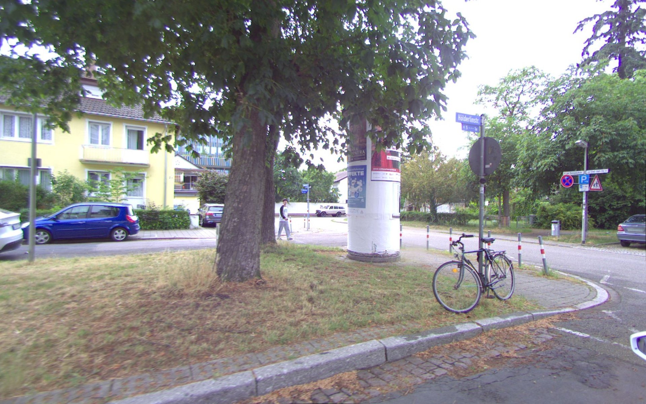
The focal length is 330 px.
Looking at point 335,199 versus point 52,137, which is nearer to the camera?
point 52,137

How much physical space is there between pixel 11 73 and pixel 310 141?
500 centimetres

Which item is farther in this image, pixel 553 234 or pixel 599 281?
pixel 553 234

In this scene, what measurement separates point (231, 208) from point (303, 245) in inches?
150

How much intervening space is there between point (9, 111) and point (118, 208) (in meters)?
11.7

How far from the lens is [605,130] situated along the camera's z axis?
1568 centimetres

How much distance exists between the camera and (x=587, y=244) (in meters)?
14.4

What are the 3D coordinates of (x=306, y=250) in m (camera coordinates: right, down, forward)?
(-0.47, 1.07, 7.96)

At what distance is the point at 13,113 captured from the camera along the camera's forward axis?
19.1m

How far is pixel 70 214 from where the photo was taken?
13.6m

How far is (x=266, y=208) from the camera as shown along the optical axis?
9.50 metres

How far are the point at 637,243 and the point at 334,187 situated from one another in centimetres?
4500

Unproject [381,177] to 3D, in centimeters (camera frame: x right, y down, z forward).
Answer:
(141, -64, 828)

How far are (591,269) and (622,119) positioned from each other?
11.0m

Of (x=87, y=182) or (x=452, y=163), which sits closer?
(x=87, y=182)

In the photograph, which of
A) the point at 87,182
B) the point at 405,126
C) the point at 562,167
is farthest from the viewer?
the point at 87,182

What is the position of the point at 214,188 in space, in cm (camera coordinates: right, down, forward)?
(-1046, -145, 3112)

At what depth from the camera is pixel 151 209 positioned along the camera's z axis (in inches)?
739

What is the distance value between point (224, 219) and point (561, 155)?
18.1 meters

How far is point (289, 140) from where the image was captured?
7.24 m

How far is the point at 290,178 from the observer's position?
49913 millimetres

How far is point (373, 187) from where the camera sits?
27.1 ft

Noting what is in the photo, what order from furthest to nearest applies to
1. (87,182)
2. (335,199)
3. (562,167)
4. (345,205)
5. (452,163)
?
(335,199) > (452,163) > (87,182) > (562,167) > (345,205)
